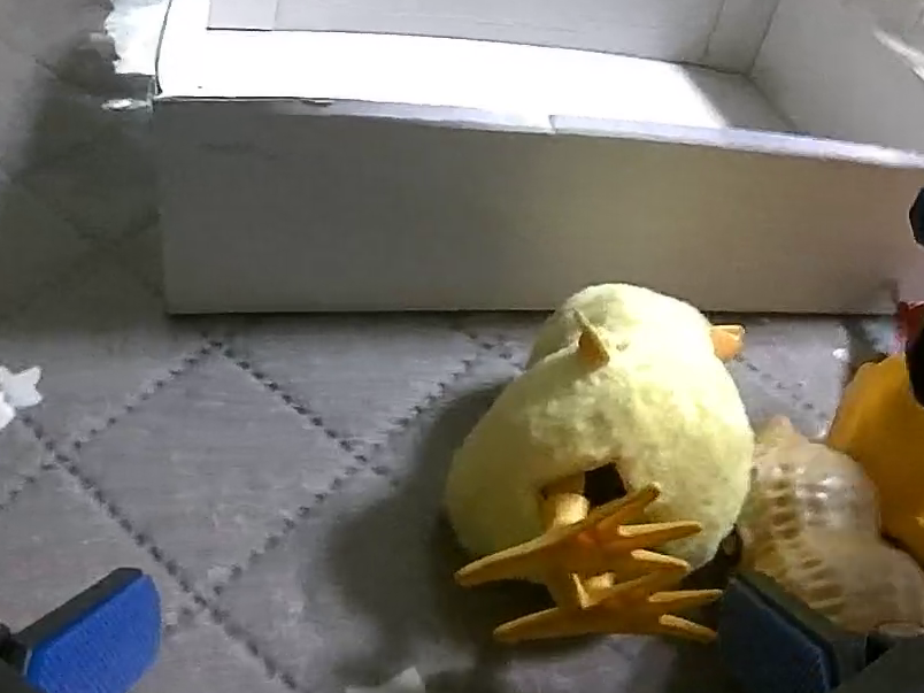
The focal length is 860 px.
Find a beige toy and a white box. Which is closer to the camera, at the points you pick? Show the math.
Beige toy: at (603, 475), depth ≈ 15.9 cm
White box: at (609, 95), depth ≈ 35.1 cm
Depths: 15.9 < 35.1
Closer to the camera: beige toy
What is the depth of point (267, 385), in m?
0.22
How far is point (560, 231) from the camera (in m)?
0.22
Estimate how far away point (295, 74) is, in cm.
32.3
